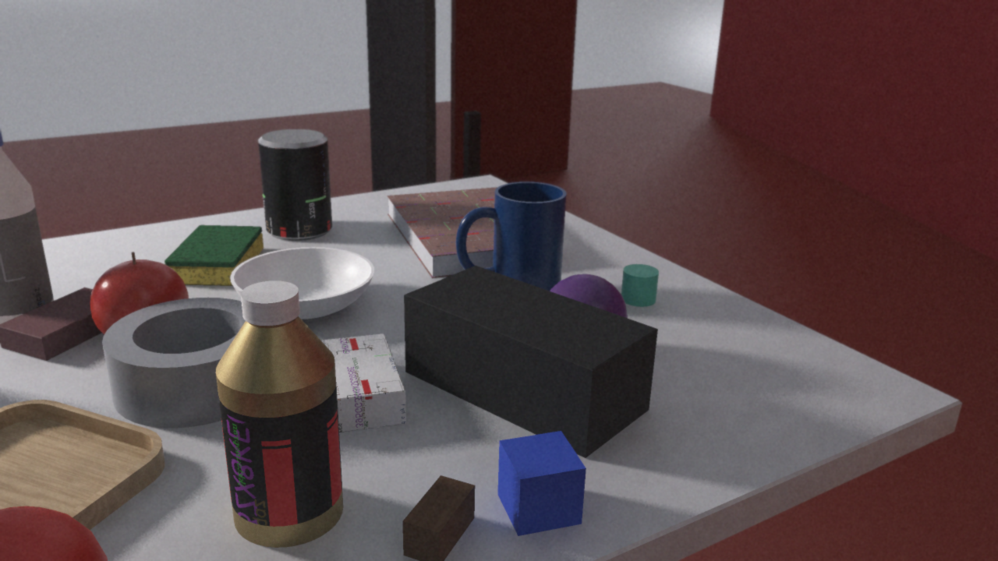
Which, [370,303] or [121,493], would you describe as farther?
[370,303]

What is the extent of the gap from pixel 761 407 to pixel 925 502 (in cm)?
145.6

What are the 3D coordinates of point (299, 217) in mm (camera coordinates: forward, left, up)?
(918, 218, 69)

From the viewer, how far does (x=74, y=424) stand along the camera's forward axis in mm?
578

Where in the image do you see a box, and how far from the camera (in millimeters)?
(531, 355), 570 millimeters

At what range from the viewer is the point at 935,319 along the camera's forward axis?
2.706 m

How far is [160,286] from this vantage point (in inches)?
26.35

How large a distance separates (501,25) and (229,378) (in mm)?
3520

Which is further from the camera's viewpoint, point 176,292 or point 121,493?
point 176,292

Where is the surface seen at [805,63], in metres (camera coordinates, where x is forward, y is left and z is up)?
(4.401, -1.607, 1.137)

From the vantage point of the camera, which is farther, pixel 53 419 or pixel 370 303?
pixel 370 303

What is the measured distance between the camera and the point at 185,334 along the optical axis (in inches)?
26.02

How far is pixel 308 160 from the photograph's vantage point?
35.41 inches

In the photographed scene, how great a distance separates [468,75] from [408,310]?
3252mm

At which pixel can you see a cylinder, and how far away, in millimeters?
(639, 284), 785 millimeters

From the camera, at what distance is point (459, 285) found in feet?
2.158

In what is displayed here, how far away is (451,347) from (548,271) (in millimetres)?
185

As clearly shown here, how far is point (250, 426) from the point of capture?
44.8cm

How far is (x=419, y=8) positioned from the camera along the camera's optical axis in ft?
9.576
